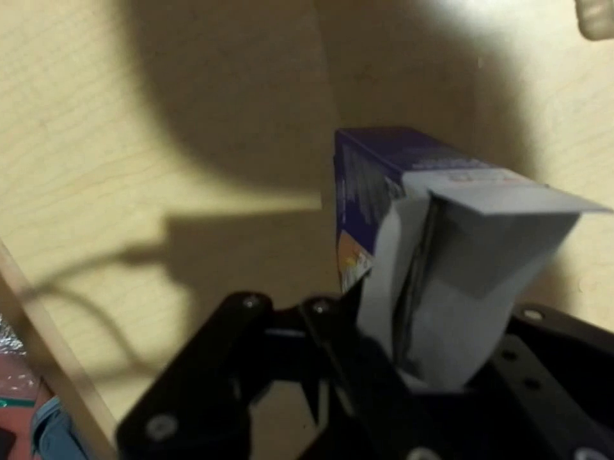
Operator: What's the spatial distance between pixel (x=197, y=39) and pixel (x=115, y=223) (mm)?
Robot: 119 millimetres
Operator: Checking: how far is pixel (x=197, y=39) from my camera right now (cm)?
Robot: 25.0 centimetres
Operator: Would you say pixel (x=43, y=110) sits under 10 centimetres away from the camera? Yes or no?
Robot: no
